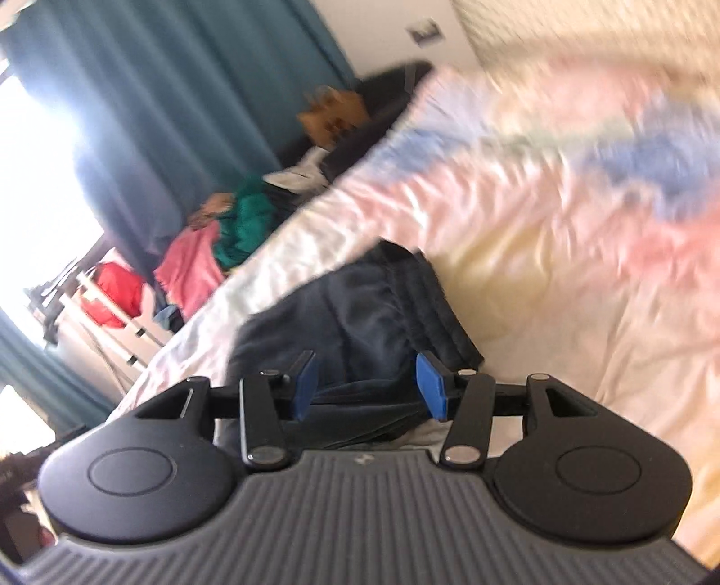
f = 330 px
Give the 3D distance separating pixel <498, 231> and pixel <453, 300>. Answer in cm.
~11.9 centimeters.
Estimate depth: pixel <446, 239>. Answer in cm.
~46.1 centimeters.
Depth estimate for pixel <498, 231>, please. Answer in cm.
~41.6 centimeters.
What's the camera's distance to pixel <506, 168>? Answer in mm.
~503 millimeters.
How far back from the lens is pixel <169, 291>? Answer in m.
~1.225 meters.
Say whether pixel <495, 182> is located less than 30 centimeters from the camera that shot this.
No.
